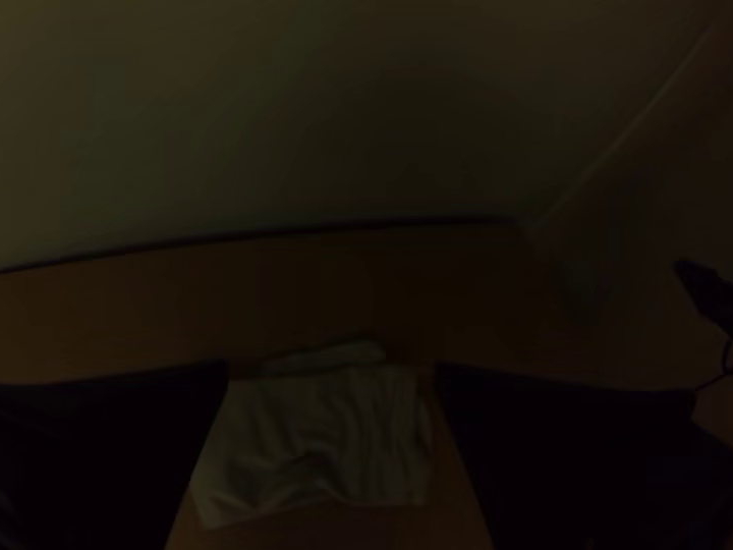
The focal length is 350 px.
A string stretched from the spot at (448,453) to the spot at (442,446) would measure 0.6 in.
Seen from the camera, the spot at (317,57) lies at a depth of 13.2 in.
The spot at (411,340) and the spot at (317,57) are 17.1 in apart.
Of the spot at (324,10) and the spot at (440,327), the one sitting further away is the spot at (440,327).
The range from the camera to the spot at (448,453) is 18.8 in.
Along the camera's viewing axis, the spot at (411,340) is 22.1 in out.
